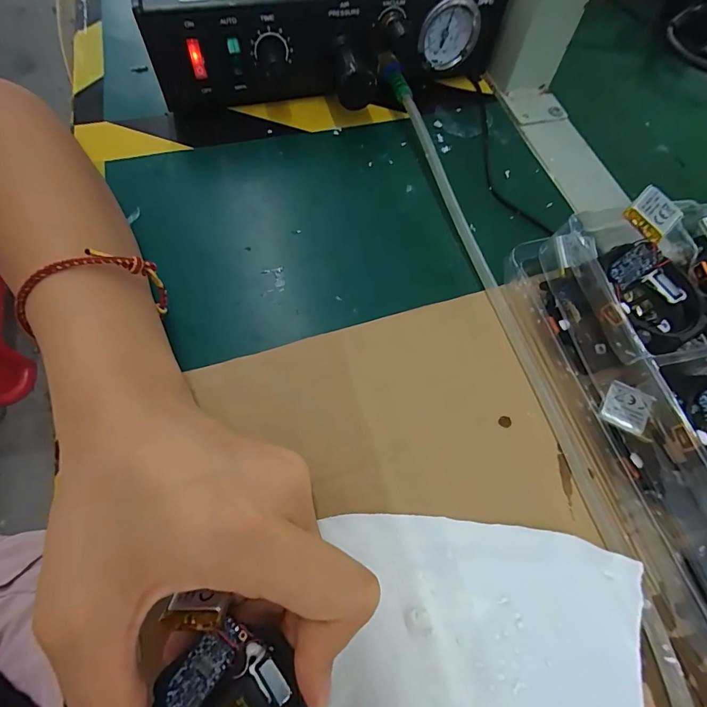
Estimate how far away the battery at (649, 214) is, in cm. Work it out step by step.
Opposite edges: (636, 197), (670, 231)
Physical span ≈ 2.2 cm
Span in pixels = sqrt((670 - 636)^2 + (231 - 197)^2) = 48 px
Focal length ≈ 400 px
Depth = focal length * physical span / span in pixels = 400 * 2.2 / 48 = 18.3 cm
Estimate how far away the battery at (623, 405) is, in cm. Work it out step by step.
Opposite edges: (603, 398), (650, 418)
Physical span ≈ 2.3 cm
Span in pixels = sqrt((650 - 603)^2 + (418 - 398)^2) = 51 px
Depth = focal length * physical span / span in pixels = 400 * 2.3 / 51 = 18.0 cm
